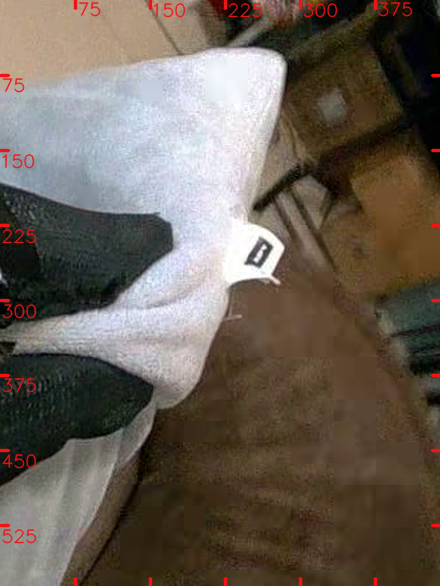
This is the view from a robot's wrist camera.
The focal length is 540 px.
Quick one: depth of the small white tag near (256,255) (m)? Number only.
0.121
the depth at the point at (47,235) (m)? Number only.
0.064
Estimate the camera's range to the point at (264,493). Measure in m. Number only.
0.600
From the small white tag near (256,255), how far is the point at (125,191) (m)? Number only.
0.032
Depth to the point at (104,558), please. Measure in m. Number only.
0.622
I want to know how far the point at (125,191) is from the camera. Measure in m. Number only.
0.110
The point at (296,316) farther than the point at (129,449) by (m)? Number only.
0.525
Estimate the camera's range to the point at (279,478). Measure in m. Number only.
0.607
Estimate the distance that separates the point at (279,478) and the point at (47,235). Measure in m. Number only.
0.588
